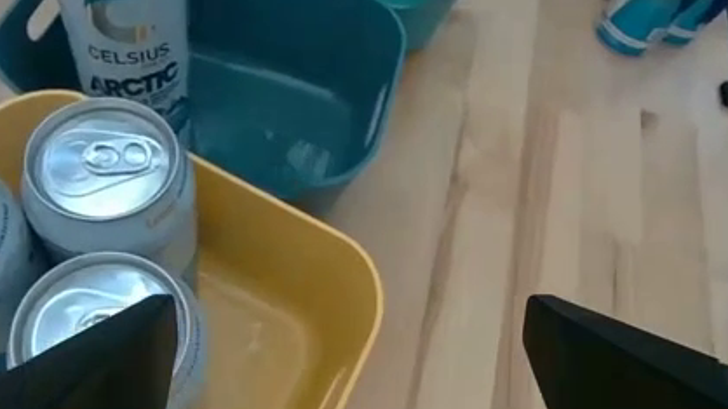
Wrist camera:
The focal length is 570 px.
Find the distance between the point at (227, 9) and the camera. The image puts the point at (227, 9) at a depth of 36 cm.
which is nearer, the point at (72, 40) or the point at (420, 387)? In the depth comparison of the point at (72, 40) and the point at (420, 387), the closer one is the point at (72, 40).
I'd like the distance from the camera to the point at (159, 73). The distance between the lens and the point at (159, 73) is 27 cm.
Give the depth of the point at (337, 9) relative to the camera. The point at (337, 9) is at a depth of 35 cm.
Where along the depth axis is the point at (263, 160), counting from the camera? The depth of the point at (263, 160) is 36 cm.
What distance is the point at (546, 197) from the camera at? Relative to the camera, the point at (546, 197) sits at a depth of 40 cm.
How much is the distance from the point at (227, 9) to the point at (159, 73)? Straight-line distance, the point at (227, 9) to the point at (159, 73): 12 cm.
